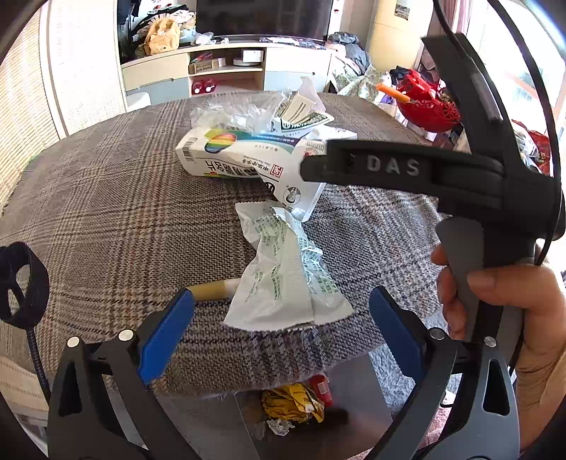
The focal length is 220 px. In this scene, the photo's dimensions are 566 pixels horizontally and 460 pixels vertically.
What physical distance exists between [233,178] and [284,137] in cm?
8.0

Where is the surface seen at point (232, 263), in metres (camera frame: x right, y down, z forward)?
(-0.040, 0.027, 0.166)

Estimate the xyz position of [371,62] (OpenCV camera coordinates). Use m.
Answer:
(0.740, -1.391, 1.329)

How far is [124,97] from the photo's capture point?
70.7 cm

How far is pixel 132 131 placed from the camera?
30.1cm

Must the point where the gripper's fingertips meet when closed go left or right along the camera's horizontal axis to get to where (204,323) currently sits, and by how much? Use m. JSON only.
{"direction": "left", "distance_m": 0.054}

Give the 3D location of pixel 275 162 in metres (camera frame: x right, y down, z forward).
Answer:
(-0.006, -0.051, 0.166)

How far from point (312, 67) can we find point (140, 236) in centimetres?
154.8

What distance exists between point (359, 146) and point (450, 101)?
0.579 metres

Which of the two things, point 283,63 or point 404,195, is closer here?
point 404,195

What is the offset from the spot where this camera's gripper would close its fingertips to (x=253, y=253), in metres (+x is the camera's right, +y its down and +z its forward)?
(-0.023, -0.015, 0.043)

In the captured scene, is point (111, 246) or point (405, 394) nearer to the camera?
point (111, 246)

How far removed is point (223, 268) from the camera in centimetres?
16.3

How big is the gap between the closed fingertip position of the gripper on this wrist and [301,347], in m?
0.047

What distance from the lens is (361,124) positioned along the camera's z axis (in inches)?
14.62

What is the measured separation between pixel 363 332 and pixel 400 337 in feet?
0.245

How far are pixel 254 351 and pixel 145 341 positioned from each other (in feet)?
0.265

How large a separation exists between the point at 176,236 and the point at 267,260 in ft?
0.299

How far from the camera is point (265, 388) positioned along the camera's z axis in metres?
0.117

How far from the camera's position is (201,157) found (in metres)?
0.199

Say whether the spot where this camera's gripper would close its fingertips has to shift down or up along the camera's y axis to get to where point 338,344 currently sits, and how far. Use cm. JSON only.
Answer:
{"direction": "down", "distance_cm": 4.6}

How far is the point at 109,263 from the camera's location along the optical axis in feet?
0.489

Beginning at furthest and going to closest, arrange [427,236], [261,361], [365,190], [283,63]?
[283,63], [365,190], [427,236], [261,361]

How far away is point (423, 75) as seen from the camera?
3.806 ft

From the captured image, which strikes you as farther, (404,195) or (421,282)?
(404,195)

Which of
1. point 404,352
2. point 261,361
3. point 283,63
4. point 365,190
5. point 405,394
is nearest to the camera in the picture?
point 404,352

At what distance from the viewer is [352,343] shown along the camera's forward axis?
13.5 cm
